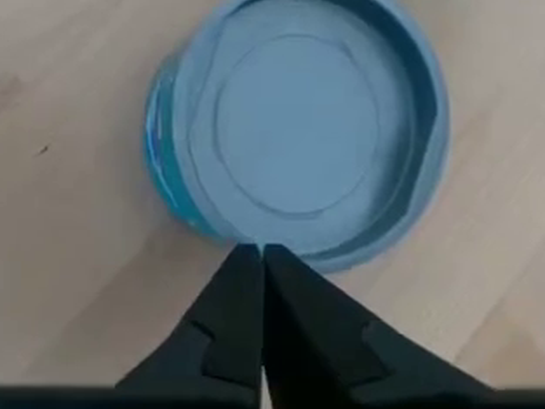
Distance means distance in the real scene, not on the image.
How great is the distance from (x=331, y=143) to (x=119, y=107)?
0.174 feet

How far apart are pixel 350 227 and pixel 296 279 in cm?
3.1

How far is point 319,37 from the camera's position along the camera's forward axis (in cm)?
11.6

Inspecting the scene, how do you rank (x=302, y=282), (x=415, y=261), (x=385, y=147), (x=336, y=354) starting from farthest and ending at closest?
(x=415, y=261) > (x=385, y=147) > (x=302, y=282) > (x=336, y=354)

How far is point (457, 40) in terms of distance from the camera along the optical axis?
176 mm

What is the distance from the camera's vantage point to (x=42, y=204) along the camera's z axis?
0.418ft

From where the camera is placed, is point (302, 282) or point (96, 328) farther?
point (96, 328)

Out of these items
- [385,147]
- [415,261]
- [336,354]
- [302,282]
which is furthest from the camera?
[415,261]

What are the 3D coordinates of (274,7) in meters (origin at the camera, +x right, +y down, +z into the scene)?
(0.000, -0.039, 0.112)

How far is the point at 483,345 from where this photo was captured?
0.610ft

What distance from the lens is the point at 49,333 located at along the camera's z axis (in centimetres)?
13.0

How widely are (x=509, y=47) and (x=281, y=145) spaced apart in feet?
0.351

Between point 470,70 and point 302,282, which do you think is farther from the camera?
point 470,70

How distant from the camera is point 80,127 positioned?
13.0 cm

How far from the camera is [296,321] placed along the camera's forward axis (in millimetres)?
78

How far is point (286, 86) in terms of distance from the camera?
0.114m

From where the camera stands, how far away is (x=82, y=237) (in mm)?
132

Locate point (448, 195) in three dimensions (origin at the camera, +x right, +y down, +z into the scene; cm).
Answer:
(5.2, -0.3, 17.7)

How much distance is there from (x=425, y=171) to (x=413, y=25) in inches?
1.19

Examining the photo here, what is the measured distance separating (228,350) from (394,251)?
0.364 ft

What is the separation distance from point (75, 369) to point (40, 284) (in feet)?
0.075

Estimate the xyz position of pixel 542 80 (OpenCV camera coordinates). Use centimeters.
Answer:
(8.6, -4.0, 19.1)

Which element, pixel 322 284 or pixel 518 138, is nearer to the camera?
pixel 322 284
